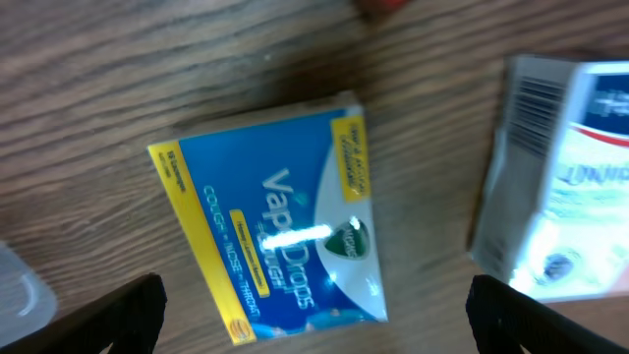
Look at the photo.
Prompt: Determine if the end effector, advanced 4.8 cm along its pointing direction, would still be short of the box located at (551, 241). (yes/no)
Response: no

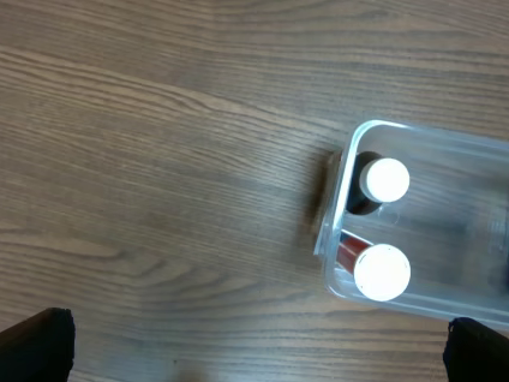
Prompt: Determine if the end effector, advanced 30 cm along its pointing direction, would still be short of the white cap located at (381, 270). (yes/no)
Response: no

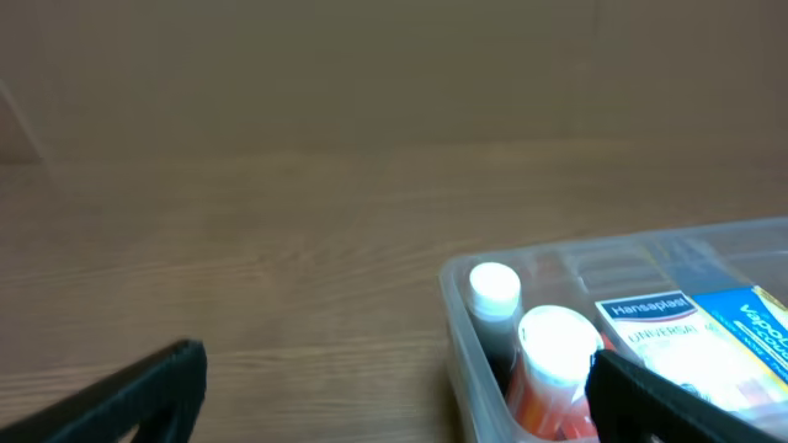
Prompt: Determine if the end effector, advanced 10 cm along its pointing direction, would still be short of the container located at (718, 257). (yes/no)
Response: yes

